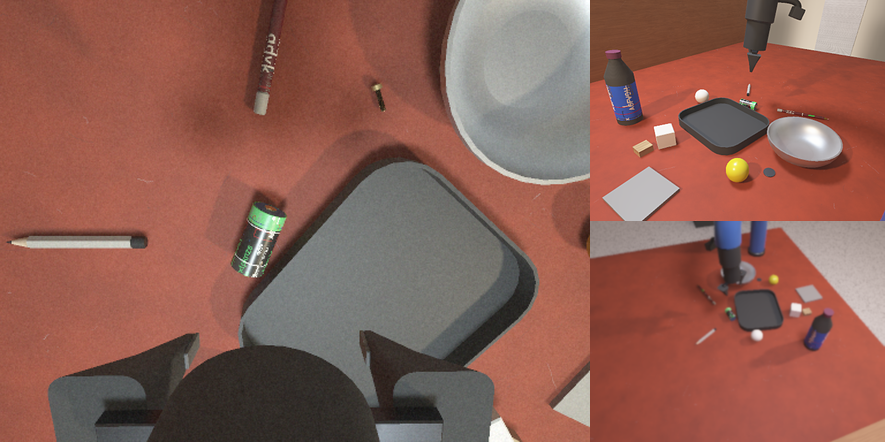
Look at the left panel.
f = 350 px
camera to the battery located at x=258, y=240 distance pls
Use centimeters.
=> 24.4 cm.
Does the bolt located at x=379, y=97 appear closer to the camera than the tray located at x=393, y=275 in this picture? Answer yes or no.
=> Yes.
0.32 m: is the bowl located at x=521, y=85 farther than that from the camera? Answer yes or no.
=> No.
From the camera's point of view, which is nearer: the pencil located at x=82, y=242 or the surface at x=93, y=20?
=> The surface at x=93, y=20.
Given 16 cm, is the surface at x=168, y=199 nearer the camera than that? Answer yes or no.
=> No.
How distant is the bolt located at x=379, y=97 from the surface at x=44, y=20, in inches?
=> 8.7 in.
